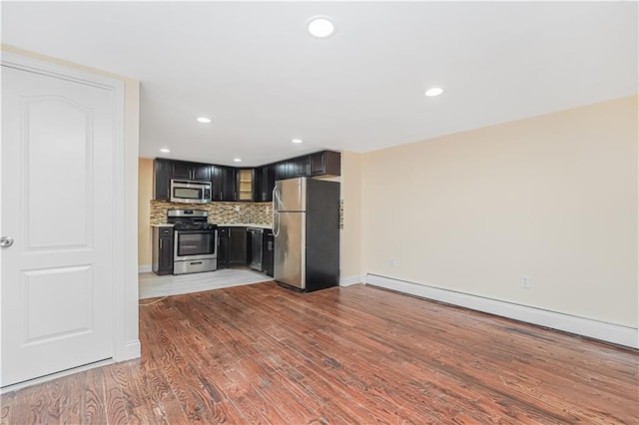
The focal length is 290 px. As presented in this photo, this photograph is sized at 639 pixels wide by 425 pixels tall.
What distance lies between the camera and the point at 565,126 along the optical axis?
9.84ft

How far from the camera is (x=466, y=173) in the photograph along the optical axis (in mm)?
3779

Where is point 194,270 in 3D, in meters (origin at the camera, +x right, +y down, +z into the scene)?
(-2.41, 1.13, 5.68)

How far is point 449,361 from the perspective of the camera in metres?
2.38

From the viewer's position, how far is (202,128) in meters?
3.66

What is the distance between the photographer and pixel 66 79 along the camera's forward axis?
2082 millimetres

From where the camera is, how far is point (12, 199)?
6.29 feet

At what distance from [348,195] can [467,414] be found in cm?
360

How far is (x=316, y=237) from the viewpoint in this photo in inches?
181

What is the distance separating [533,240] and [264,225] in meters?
4.25

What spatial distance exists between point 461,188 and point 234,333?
3.22 meters

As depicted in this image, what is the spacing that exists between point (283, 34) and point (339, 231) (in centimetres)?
357

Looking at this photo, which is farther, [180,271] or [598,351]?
[180,271]

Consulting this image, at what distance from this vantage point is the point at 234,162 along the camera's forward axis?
5992 millimetres

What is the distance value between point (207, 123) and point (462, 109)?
2806 millimetres

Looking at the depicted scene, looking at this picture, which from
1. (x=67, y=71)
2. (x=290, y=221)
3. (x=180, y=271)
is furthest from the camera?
(x=180, y=271)

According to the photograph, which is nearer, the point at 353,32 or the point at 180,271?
the point at 353,32

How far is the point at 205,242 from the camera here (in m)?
5.80

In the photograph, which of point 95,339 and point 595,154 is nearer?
point 95,339

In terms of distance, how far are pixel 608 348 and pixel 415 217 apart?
2365mm

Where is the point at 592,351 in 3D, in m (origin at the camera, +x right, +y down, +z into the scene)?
(2.37, 1.21, 2.56)

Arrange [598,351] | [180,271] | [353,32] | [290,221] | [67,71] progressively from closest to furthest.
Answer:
[353,32], [67,71], [598,351], [290,221], [180,271]

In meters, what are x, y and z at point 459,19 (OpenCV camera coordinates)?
(0.77, -1.05, 1.61)
